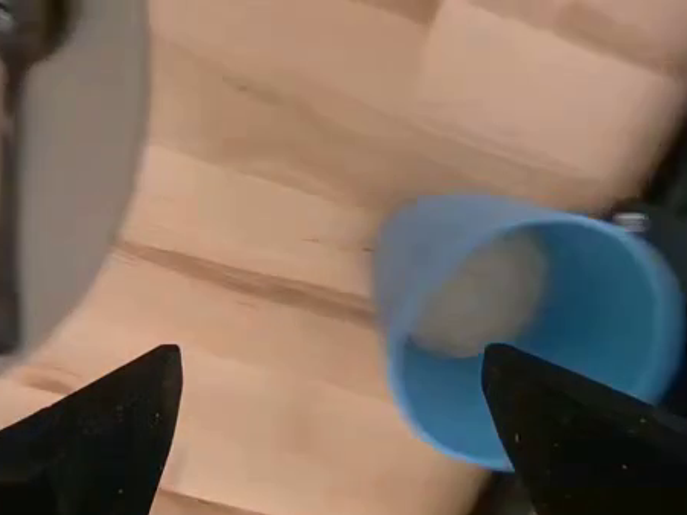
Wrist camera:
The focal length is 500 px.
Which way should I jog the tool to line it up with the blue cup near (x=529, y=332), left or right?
Right

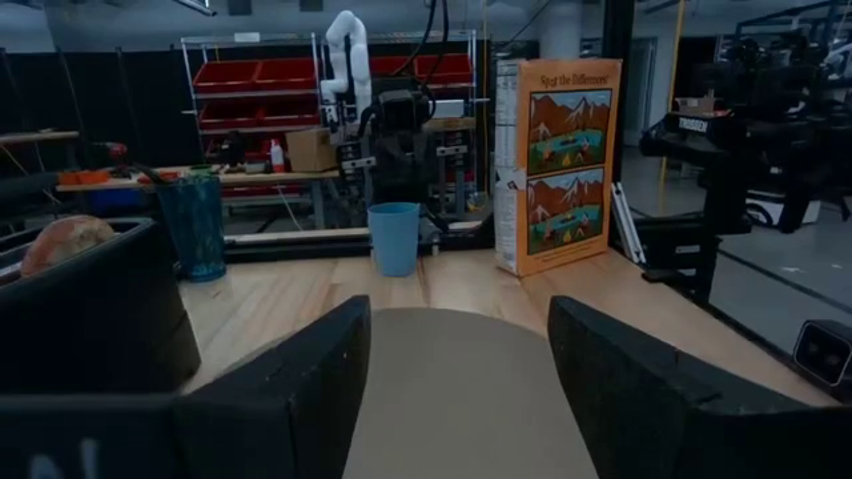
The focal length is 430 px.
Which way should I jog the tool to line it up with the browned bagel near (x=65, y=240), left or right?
Left

